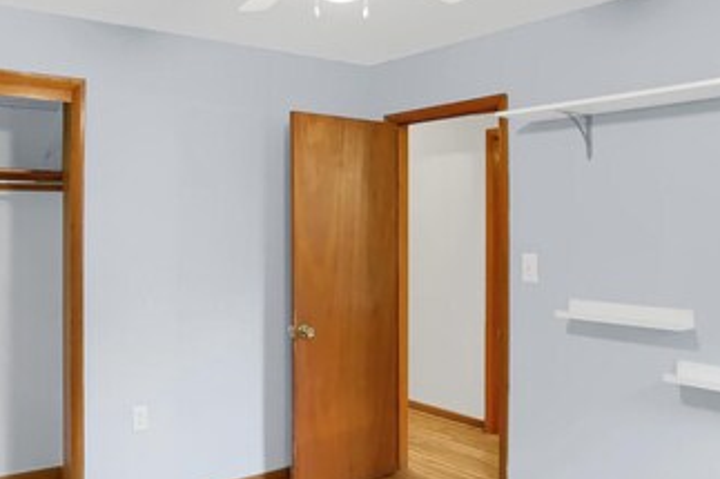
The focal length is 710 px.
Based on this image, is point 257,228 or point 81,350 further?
point 257,228

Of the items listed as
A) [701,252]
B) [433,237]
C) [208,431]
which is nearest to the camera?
[701,252]

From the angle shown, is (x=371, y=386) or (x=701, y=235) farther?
(x=371, y=386)

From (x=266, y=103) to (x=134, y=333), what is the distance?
1.41 metres

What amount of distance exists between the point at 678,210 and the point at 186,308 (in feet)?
7.38

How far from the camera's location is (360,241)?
3892mm

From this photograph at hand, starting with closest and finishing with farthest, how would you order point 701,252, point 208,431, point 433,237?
point 701,252, point 208,431, point 433,237

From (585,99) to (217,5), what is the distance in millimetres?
1654

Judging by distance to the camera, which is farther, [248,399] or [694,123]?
[248,399]

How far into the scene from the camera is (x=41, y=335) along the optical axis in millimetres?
3769

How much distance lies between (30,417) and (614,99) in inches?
131

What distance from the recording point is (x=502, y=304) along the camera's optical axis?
11.7 feet

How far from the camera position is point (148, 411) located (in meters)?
3.36

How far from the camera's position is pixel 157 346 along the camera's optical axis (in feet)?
11.1

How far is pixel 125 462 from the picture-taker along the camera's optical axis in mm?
3293

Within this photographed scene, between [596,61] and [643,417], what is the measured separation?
5.02 ft

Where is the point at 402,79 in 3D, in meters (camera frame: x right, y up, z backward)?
(0.22, 0.91, -4.10)

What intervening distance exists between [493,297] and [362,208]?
159 centimetres

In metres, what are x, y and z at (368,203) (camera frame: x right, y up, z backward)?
(0.03, 0.20, -3.94)

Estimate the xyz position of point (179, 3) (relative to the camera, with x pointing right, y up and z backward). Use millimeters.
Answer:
(-788, 1021, -2997)

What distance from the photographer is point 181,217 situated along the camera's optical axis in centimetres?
348

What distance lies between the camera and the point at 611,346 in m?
3.16

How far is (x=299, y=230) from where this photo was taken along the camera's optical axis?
11.9 ft
